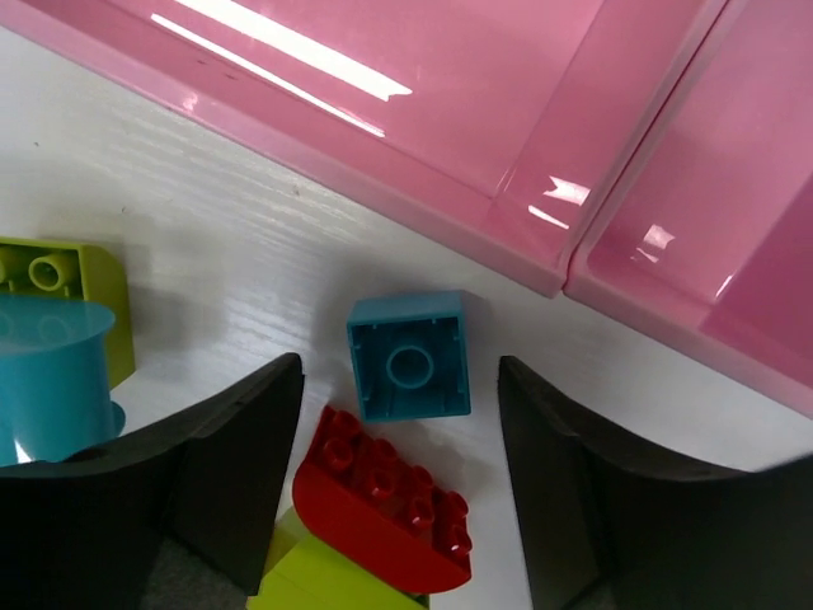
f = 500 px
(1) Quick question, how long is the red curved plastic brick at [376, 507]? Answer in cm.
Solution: Roughly 6.2 cm
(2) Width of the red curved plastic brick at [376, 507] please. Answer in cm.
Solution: Roughly 3.4 cm
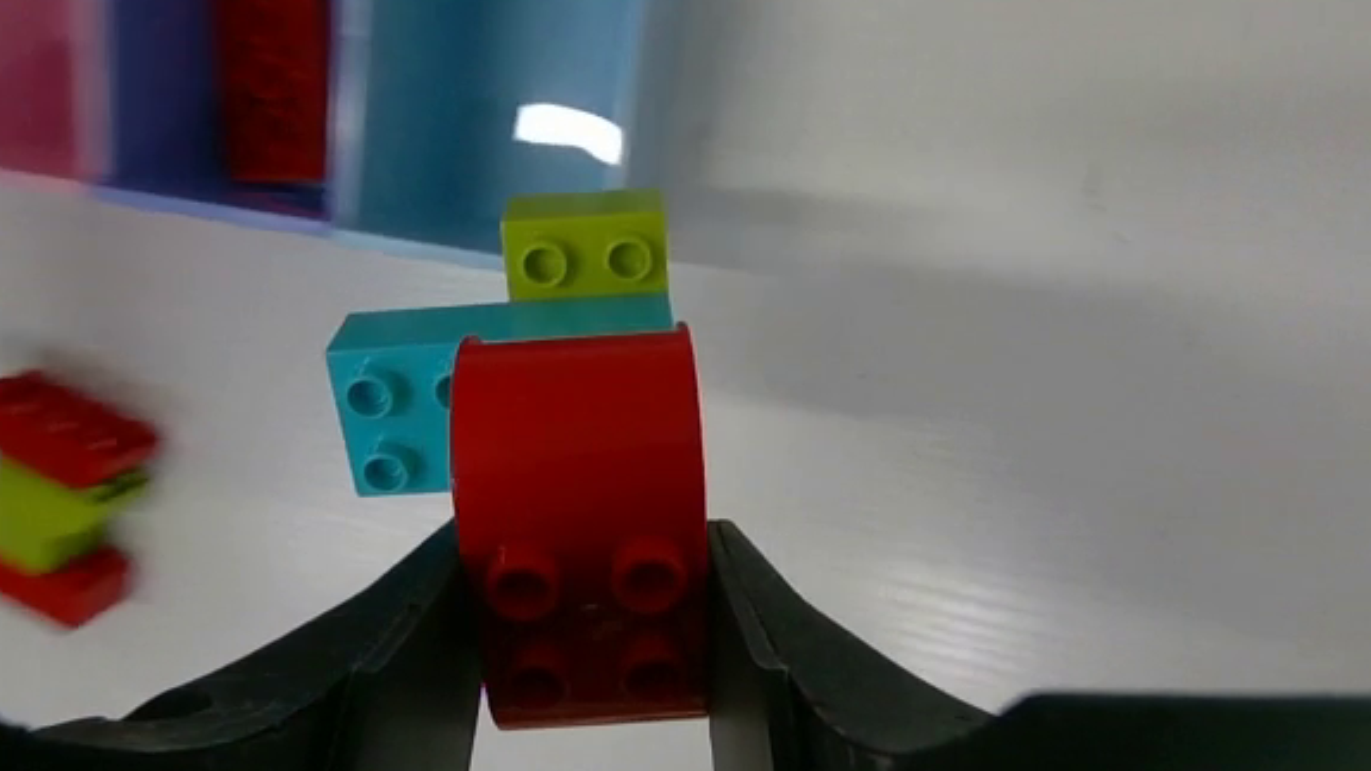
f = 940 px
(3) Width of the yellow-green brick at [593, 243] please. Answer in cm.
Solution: Roughly 3.1 cm
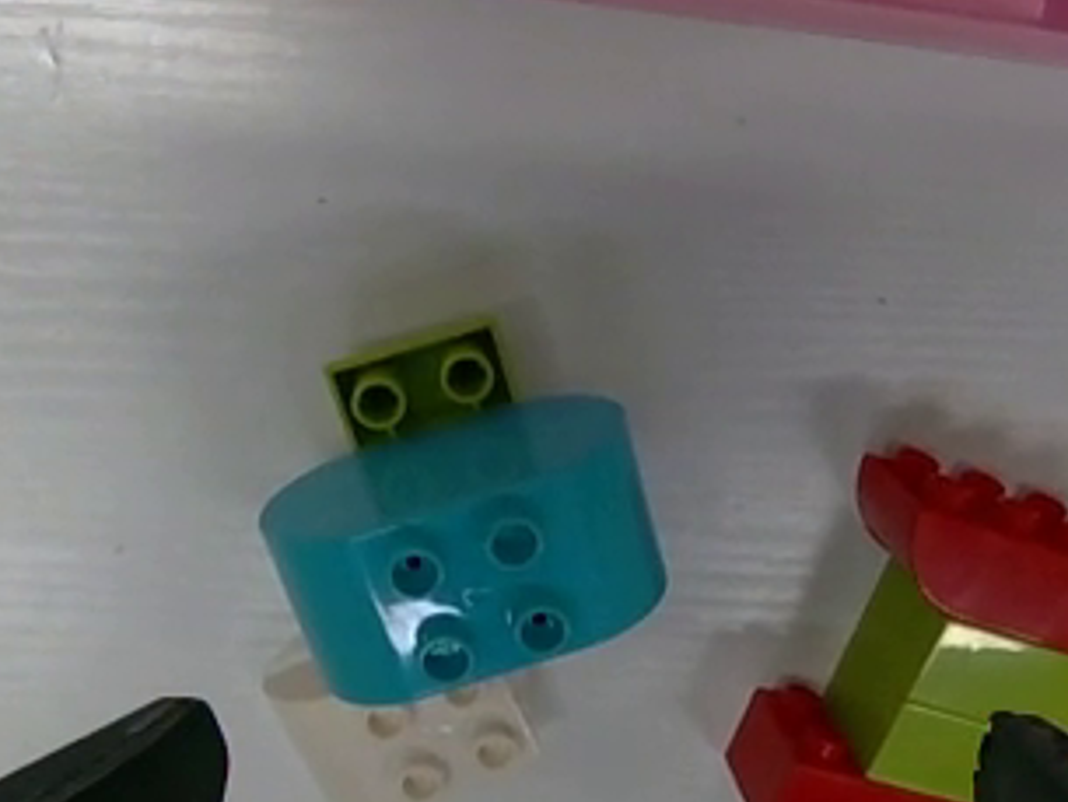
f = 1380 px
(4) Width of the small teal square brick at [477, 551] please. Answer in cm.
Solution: Roughly 6.0 cm
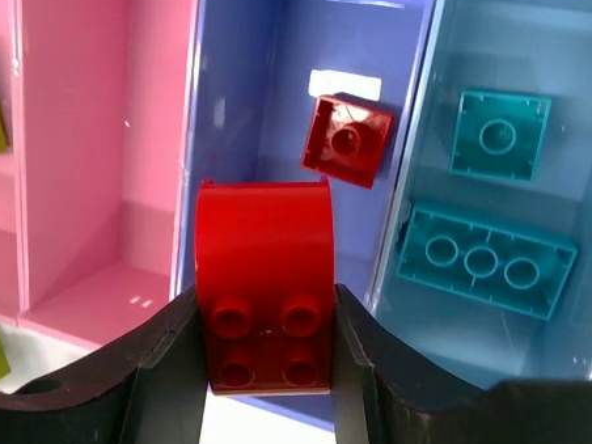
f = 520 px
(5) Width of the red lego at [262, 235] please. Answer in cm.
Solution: Roughly 3.1 cm
